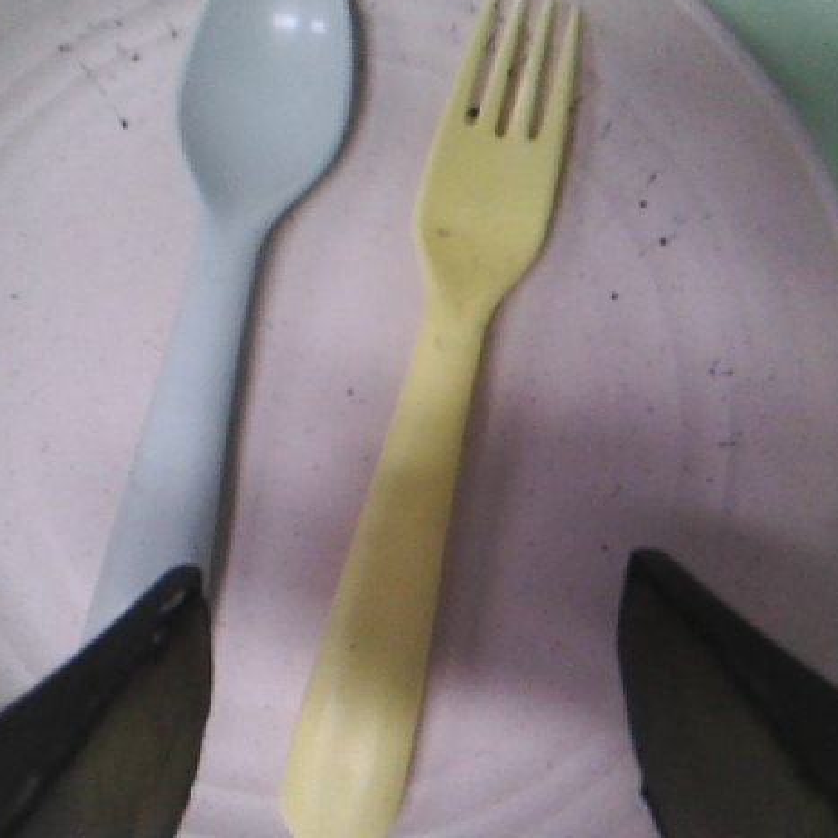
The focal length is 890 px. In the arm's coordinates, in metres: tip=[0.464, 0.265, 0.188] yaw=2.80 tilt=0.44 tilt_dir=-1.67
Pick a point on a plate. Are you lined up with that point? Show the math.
Plate: at (679, 394)
Going straight down, the gripper lands at: (464, 569)
Gap right in the picture: about 0.041 m
Gap up in the picture: about 0.033 m
Picture right, in the arm's axes = (cos(yaw), sin(yaw)) = (cos(2.80), sin(2.80)) = (-0.942, 0.335)
Picture up, in the arm's axes = (-sin(yaw), cos(yaw)) = (-0.335, -0.942)
Move = gap right * picture right + gap up * picture up = 0.041 * (-0.942, 0.335) + 0.033 * (-0.335, -0.942) = (-0.050, -0.017) m
New position = tip + move = (0.464, 0.265) + (-0.050, -0.017) = (0.414, 0.248) m
Distance to move = sqrt((-0.050)^2 + (-0.017)^2) = 0.053 m
Lined up (within 0.02 m)? 0.053 >= 0.02, so no
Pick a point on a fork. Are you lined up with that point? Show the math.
Fork: at (492, 177)
Going straight down, the gripper lands at: (464, 569)
Gap right in the picture: about 0.007 m
Gap up in the picture: about 0.075 m
Picture right, in the arm's axes = (cos(yaw), sin(yaw)) = (cos(2.80), sin(2.80)) = (-0.942, 0.335)
Picture up, in the arm's axes = (-sin(yaw), cos(yaw)) = (-0.335, -0.942)
Move = gap right * picture right + gap up * picture up = 0.007 * (-0.942, 0.335) + 0.075 * (-0.335, -0.942) = (-0.032, -0.068) m
New position = tip + move = (0.464, 0.265) + (-0.032, -0.068) = (0.432, 0.197) m
Distance to move = sqrt((-0.032)^2 + (-0.068)^2) = 0.075 m
Lined up (within 0.02 m)? 0.075 >= 0.02, so no
